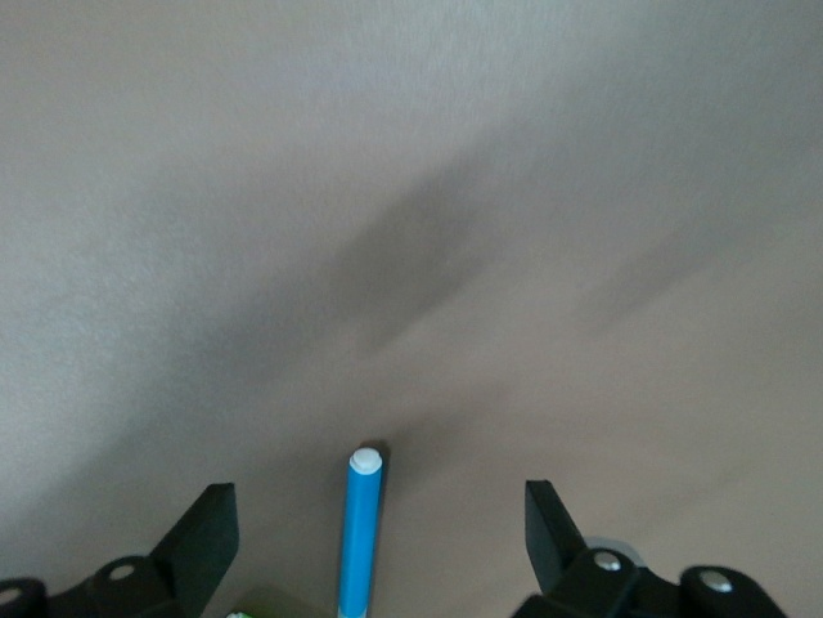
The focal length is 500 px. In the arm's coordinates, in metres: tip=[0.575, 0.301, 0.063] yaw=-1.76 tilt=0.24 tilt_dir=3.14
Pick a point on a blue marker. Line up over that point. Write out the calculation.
Blue marker: pixel (363, 528)
Going straight down, the gripper lands at: (382, 391)
Error right in the image ≈ -0.011 m
Error up in the image ≈ -0.064 m
Image right, in the arm's axes = (cos(yaw), sin(yaw)) = (cos(-1.76), sin(-1.76)) = (-0.188, -0.982)
Image up, in the arm's axes = (-sin(yaw), cos(yaw)) = (0.982, -0.188)
Move = error right × image right + error up × image up = -0.011 × (-0.188, -0.982) + (-0.064) × (0.982, -0.188) = (-0.061, 0.023) m
Target = tip + move = (0.575, 0.301) + (-0.061, 0.023) = (0.514, 0.324) m
Length of the move = √((-0.061)² + 0.023²) = 0.065 m
Lined up before moving (within 0.02 m)? 0.065 ≥ 0.02, so no
